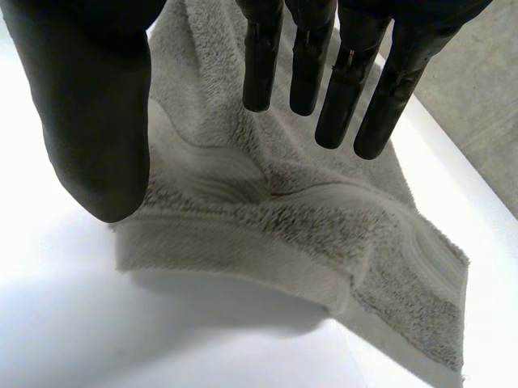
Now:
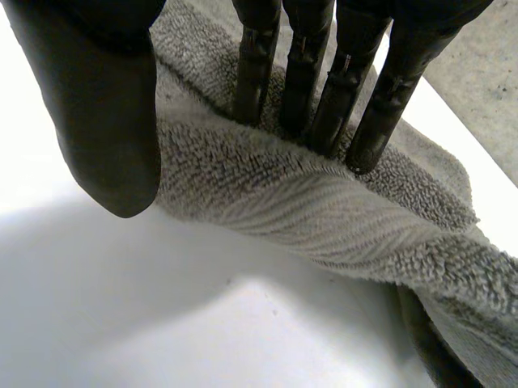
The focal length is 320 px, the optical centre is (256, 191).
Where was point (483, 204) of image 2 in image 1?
out of view
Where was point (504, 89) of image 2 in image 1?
out of view
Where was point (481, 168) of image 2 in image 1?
out of view
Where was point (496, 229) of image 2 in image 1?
out of view
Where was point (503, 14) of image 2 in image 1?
out of view
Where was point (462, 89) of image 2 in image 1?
out of view
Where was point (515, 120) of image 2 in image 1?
out of view
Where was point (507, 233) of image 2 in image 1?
out of view
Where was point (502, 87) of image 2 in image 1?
out of view
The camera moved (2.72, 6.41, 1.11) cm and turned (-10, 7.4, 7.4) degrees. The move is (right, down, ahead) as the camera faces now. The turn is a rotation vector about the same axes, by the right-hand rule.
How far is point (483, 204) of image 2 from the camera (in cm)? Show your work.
Match in image 1: out of view, so can't triangulate
Depth by eye ≈ 40.5 cm
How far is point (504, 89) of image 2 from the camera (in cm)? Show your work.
Match in image 1: out of view, so can't triangulate
Depth by eye ≈ 53.2 cm
